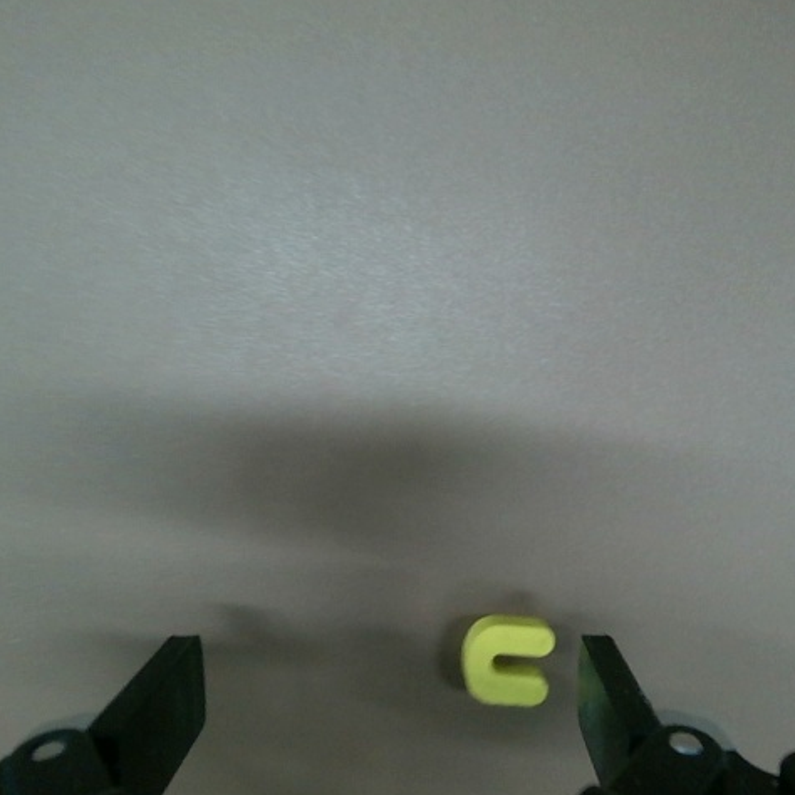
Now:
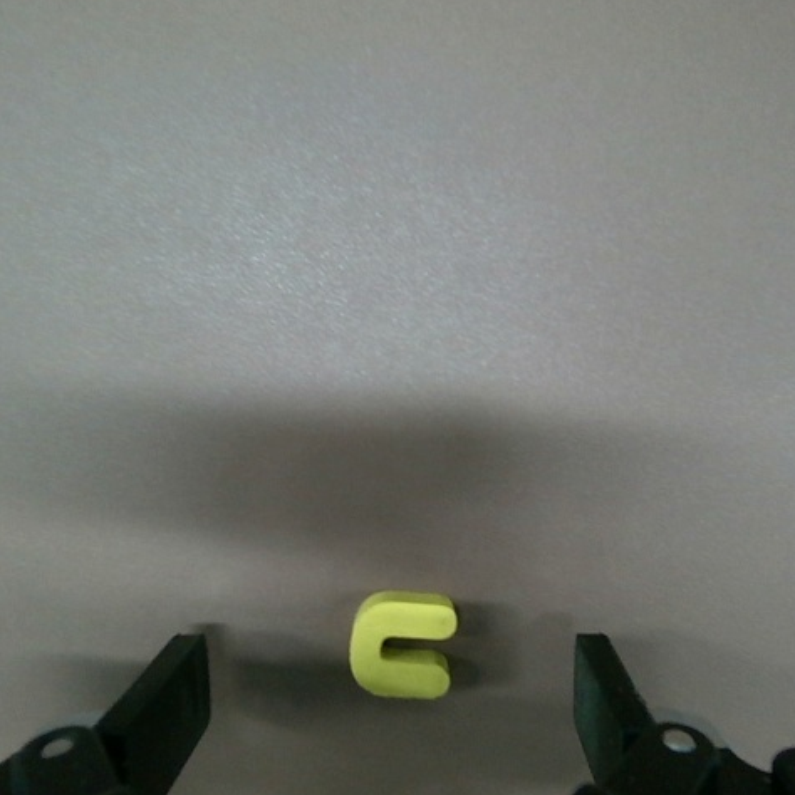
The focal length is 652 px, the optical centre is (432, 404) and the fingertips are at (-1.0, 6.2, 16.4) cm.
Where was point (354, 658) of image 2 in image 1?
[468, 671]
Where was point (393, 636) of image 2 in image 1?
[502, 654]
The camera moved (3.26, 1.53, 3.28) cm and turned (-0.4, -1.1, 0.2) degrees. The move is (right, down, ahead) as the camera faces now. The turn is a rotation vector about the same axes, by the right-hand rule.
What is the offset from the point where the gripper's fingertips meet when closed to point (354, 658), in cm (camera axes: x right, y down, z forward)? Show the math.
Match in image 1: (468, 671)
Lens distortion: small
With the camera's turn undone = (468, 671) rotated by (0.4, 1.1, -0.2) degrees = (481, 666)
Parallax in x = 481 - 354 = 127 px
Pixels from centre = 481 - 432 = 49 px
Depth = (focal length * move right - pixels from centre * move ahead) / parallax = (652 * 3.26 - 49 * 3.28) / 127 = (2125.52 - 160.72) / 127 = 1964.8 / 127 = 15.5 cm
Right of the camera = (x - centre x) * depth / focal length = (354 - 432) * 15.5 / 652 = -1.9 cm
Down from the camera = (y - centre y) * depth / focal length = (658 - 404) * 15.5 / 652 = 6.0 cm
Offset = (right, down, depth) - fingertips = (-1.9, 6.0, 15.5) - (-1.0, 6.2, 16.4) = (-0.9, -0.2, -0.9) cm
Between the fingers? yes
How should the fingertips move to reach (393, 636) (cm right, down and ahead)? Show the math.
Match in image 1: (502, 654)
Lens distortion: small
With the camera's turn undone = (502, 654) rotated by (0.4, 1.1, -0.2) degrees = (515, 649)
Parallax in x = 515 - 393 = 122 px
Pixels from centre = 515 - 432 = 83 px
Depth = (focal length * move right - pixels from centre * move ahead) / parallax = (652 * 3.26 - 83 * 3.28) / 122 = (2125.52 - 272.24) / 122 = 1853.28 / 122 = 15.2 cm
Right of the camera = (x - centre x) * depth / focal length = (393 - 432) * 15.2 / 652 = -0.9 cm
Down from the camera = (y - centre y) * depth / focal length = (636 - 404) * 15.2 / 652 = 5.4 cm
Offset = (right, down, depth) - fingertips = (-0.9, 5.4, 15.2) - (-1.0, 6.2, 16.4) = (0.1, -0.8, -1.2) cm
Between the fingers? yes
